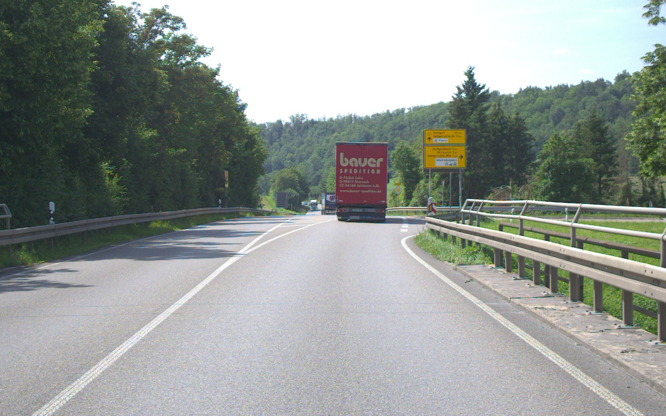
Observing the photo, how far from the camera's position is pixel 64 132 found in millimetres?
32617

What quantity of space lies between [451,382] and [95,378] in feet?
9.43

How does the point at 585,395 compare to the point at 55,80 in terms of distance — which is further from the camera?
the point at 55,80

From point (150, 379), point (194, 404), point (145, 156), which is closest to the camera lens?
point (194, 404)

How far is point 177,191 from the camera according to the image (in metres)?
60.8

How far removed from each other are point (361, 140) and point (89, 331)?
45776 mm

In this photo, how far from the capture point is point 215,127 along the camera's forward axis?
78.9 m

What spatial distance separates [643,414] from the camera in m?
8.30

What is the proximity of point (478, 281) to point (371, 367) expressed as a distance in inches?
379

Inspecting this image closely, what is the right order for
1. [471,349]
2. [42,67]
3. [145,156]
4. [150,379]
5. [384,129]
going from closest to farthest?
[150,379] → [471,349] → [42,67] → [145,156] → [384,129]

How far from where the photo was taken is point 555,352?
1138cm

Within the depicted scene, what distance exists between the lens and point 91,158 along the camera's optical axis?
41.8 metres

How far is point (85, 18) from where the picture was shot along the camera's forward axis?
31949 mm

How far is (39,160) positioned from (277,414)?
26.0 meters

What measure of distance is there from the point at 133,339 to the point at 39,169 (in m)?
24.3

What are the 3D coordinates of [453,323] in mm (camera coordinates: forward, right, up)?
(13919, 1402, -1329)

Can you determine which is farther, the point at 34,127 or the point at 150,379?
the point at 34,127

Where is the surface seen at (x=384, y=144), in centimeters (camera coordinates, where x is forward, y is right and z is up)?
(5804, 249, 306)

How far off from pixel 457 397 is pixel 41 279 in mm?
13584

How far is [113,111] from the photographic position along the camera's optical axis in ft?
140

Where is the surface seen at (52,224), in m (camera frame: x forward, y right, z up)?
(32.93, -7.70, -0.44)

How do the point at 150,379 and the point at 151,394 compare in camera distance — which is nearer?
the point at 151,394

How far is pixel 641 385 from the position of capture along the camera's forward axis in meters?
9.47
